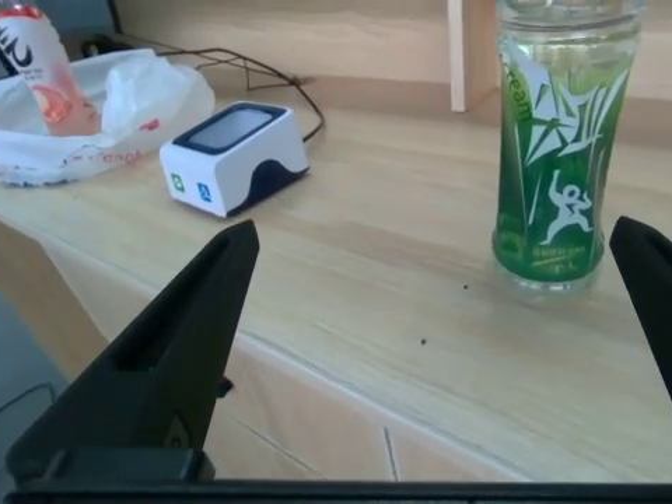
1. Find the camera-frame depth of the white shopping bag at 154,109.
~54.4 cm
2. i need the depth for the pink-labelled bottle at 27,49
~56.2 cm
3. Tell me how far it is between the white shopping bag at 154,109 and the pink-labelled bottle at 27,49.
~18.9 cm
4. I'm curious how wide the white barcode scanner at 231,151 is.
~13.9 cm
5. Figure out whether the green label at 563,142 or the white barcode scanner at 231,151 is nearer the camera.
The green label
